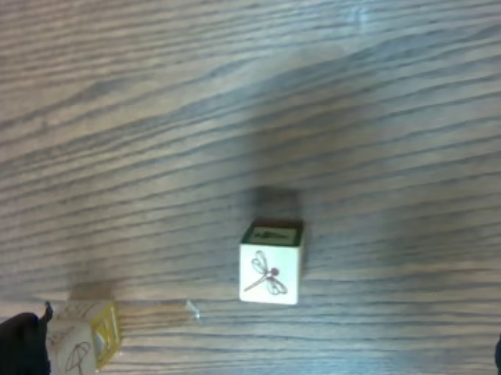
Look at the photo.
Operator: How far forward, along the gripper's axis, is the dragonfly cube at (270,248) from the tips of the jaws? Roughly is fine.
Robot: To be level with the dragonfly cube at (270,248), the gripper must still advance 11 cm.
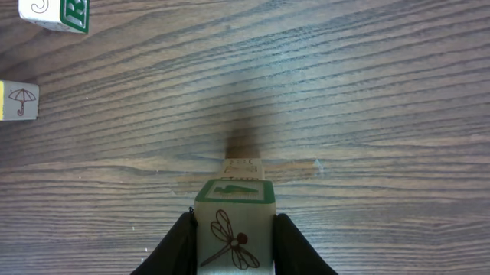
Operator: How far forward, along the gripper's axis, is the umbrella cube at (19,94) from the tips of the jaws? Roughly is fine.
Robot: To be level with the umbrella cube at (19,94), the gripper must still advance 12 cm.
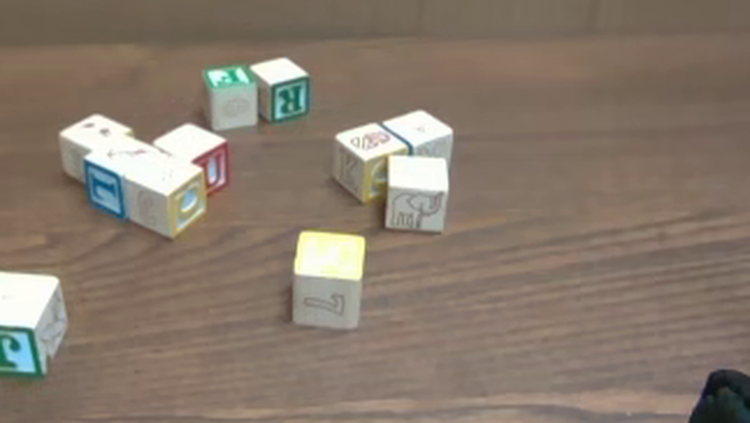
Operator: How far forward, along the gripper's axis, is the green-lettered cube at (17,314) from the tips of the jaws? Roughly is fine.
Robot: To be level with the green-lettered cube at (17,314), the gripper must still advance 17 cm.
